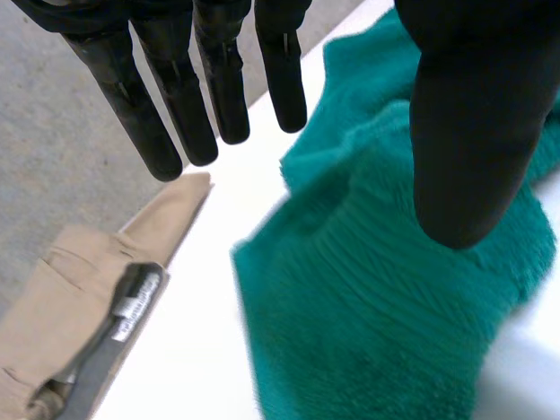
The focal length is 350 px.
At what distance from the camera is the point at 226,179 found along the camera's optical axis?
465 mm

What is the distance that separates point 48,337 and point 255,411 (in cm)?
23.4

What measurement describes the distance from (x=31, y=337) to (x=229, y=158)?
0.321 m

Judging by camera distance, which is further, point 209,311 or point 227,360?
point 209,311

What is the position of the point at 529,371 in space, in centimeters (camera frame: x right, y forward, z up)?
(9.8, 13.6, -6.3)

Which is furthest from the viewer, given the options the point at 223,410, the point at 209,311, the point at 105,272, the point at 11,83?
the point at 11,83

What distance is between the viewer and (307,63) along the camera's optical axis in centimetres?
67.6

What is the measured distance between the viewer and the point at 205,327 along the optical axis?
0.265m

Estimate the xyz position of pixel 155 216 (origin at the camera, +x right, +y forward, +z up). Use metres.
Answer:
(-0.150, 0.425, -0.008)

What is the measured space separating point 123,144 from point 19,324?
0.361m

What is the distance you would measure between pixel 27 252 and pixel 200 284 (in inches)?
17.22

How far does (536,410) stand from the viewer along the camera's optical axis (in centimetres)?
12.7

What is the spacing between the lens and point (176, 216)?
16.17 inches

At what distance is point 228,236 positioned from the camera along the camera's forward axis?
1.129 ft

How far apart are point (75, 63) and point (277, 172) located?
16.32 inches

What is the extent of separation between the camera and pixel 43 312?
33.5 centimetres

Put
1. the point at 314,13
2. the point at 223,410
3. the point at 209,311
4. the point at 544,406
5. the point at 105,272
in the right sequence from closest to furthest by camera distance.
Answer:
the point at 544,406 → the point at 223,410 → the point at 209,311 → the point at 105,272 → the point at 314,13

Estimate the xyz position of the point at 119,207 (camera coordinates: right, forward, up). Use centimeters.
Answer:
(-28.8, 63.2, 0.4)

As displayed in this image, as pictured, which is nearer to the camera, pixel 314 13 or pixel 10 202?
pixel 10 202

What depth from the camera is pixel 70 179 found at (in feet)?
1.923

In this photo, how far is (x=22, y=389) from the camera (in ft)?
0.922

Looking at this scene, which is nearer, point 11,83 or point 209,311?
point 209,311

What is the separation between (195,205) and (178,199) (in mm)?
21
